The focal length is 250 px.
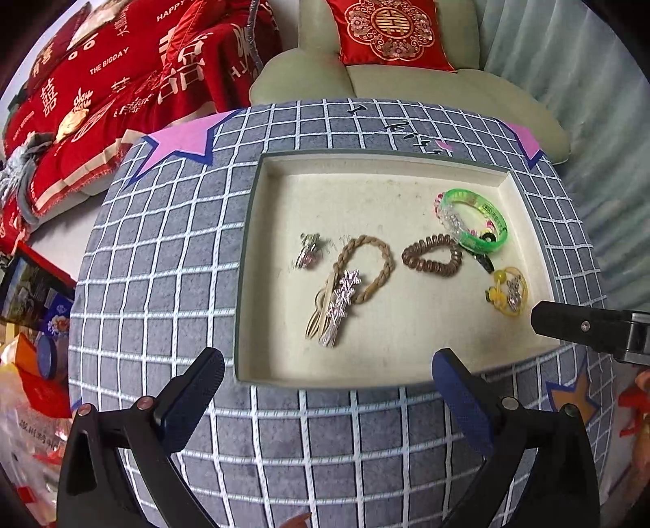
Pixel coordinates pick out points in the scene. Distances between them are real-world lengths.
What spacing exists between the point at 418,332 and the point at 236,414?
0.163 m

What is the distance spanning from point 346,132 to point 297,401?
0.987 ft

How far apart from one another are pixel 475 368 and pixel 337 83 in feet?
2.053

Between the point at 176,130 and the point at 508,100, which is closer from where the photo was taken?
the point at 176,130

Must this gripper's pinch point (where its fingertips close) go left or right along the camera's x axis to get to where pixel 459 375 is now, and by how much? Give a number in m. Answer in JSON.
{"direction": "right", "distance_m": 0.051}

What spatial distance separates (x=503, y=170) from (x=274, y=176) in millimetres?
267

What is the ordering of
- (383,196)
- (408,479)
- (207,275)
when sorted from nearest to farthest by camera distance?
(408,479) → (207,275) → (383,196)

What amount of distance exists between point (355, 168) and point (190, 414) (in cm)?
25.0

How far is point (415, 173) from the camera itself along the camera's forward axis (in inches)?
9.67

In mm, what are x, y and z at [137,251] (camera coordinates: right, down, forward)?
(-216, -30, 224)

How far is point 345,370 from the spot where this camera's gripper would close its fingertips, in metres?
0.065

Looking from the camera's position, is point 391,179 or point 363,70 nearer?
point 391,179

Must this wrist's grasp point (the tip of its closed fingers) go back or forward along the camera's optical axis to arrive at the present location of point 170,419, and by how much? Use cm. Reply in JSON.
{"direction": "back", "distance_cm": 7.2}

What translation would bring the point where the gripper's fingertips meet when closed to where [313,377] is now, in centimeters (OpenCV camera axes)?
(-1.1, 4.1, 5.1)

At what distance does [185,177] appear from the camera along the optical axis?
0.259 metres

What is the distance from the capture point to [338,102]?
0.308m

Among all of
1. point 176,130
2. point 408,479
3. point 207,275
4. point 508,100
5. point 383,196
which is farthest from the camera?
point 508,100

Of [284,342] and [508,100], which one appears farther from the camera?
[508,100]

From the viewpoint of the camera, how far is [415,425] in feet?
0.548

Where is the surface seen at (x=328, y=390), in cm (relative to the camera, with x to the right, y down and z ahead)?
(0.0, 8.7, 18.0)

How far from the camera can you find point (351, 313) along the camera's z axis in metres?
0.198

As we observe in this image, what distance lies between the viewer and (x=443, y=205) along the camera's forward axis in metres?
0.210

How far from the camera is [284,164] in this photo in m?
0.237

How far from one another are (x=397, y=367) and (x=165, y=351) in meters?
0.203

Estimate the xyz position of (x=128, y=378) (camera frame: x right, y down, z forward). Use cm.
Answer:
(-19.7, 10.0, 17.5)

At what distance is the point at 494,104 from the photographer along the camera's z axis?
492 mm

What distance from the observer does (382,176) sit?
0.815ft
